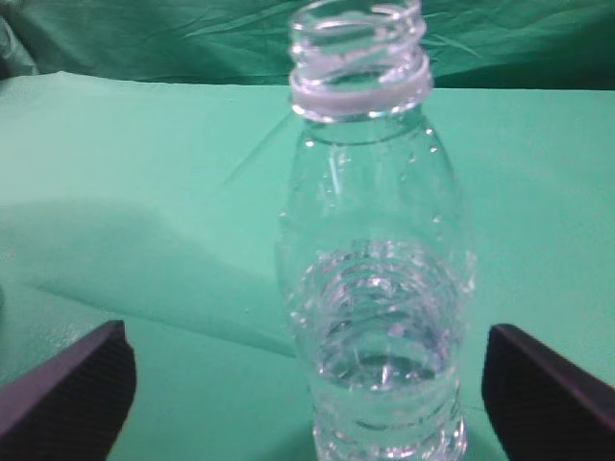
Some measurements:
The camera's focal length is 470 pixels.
The depth of the spot at pixel [476, 74] is 49.3 cm.
The camera's distance to the spot at pixel [457, 300] comes out to 25.7 cm.
The spot at pixel [252, 191] is farther from the camera than the spot at pixel [424, 216] by 7.1 cm.
The actual distance between the spot at pixel [424, 216] and the spot at pixel [252, 191] is close to 14.8 cm.
